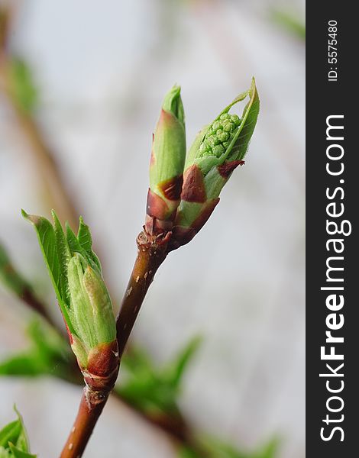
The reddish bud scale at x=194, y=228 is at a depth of 107 millimeters.
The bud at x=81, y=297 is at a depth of 107 millimeters.
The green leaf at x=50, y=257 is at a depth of 108 millimeters.
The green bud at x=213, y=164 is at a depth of 107 millimeters.
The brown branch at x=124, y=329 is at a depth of 108 millimeters.
